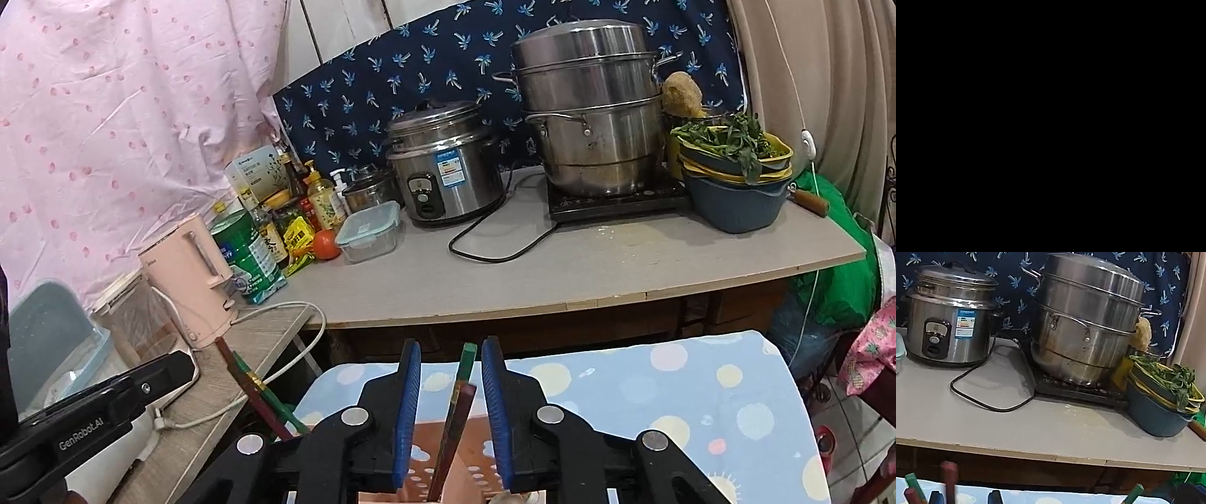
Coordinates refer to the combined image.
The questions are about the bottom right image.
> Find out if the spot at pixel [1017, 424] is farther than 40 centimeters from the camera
yes
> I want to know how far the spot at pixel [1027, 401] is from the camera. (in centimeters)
68.6 centimeters
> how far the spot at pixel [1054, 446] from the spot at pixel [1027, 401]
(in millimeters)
158 millimeters
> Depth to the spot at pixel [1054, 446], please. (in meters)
0.567 meters
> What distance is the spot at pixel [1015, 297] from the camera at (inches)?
39.8 inches
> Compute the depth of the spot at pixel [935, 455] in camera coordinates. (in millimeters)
565 millimeters
